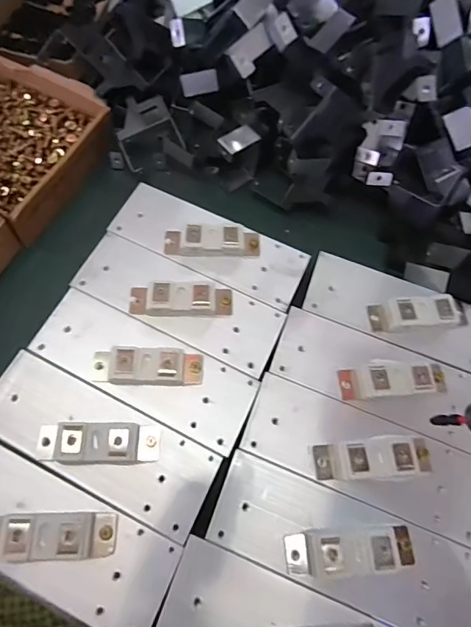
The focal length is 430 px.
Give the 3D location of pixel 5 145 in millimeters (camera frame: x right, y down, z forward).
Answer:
(-261, -191, 461)

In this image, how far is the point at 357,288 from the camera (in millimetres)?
405

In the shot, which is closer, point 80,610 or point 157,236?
point 80,610

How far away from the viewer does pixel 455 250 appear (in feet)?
1.478

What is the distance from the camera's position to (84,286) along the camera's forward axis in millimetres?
383

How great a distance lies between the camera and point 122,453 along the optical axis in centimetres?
32.1

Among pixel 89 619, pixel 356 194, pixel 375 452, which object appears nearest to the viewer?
pixel 89 619

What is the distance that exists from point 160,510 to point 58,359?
0.144m

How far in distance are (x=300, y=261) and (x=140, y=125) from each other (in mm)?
238

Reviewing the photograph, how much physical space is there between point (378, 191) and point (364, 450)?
271 millimetres

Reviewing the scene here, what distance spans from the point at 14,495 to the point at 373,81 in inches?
18.08

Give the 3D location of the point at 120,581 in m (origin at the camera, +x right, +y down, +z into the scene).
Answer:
(-0.080, 0.182, 0.309)

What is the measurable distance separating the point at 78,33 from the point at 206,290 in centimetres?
34.1

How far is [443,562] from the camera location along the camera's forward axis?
332 millimetres

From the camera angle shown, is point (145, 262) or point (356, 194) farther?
point (356, 194)

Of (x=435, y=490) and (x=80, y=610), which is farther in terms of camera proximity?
(x=435, y=490)

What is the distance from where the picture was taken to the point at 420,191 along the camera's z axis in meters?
0.473

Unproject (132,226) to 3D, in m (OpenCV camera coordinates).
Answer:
(-0.101, -0.086, 0.411)

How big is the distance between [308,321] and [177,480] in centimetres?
17.0

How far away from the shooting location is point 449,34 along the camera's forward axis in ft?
1.215

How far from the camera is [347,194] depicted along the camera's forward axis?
1.544 ft

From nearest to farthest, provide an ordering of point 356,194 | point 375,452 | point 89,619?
1. point 89,619
2. point 375,452
3. point 356,194

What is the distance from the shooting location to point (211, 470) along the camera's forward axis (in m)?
0.339
